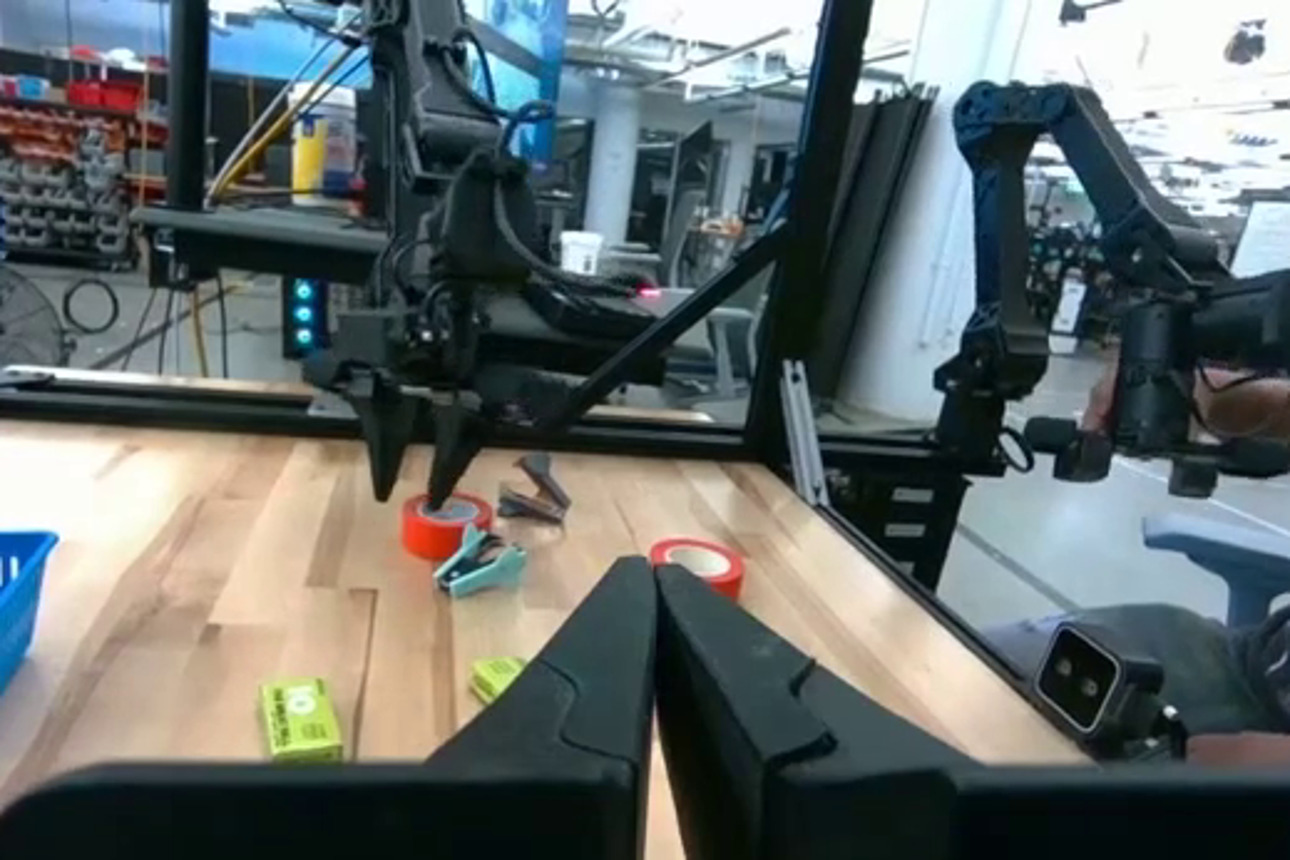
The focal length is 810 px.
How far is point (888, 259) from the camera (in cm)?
344.3
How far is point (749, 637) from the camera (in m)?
0.080
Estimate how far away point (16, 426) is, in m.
0.653
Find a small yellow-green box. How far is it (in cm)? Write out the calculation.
Pixel: (299, 709)
Edge pixels: (264, 720), (336, 720)
Apparent size = 336 - 264 = 72 px
True size: about 3.3 cm
Distance = focal length * true size / apparent size = 810 * 3.3 / 72 = 37.1 cm
